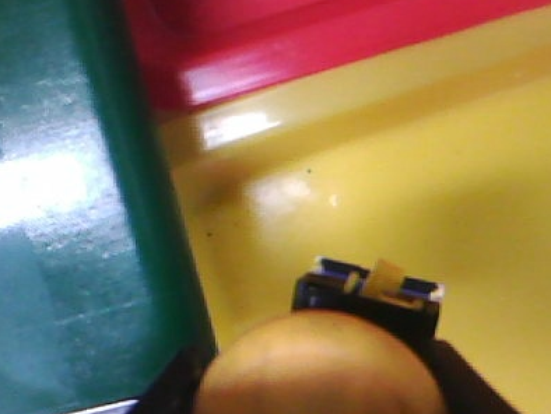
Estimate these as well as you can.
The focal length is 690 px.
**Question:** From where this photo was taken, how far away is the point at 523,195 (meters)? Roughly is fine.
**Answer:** I'd estimate 0.23 meters.

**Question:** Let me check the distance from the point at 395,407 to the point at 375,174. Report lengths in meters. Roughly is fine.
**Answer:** Looks like 0.15 meters.

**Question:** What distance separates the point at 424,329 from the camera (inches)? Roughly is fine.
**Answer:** I'd say 4 inches.

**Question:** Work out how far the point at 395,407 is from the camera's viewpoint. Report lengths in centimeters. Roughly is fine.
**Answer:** It's 9 centimeters away.

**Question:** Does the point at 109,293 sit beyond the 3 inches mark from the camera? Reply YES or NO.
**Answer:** YES

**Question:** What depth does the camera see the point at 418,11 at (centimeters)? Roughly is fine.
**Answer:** The camera is 20 centimeters from the point at 418,11.

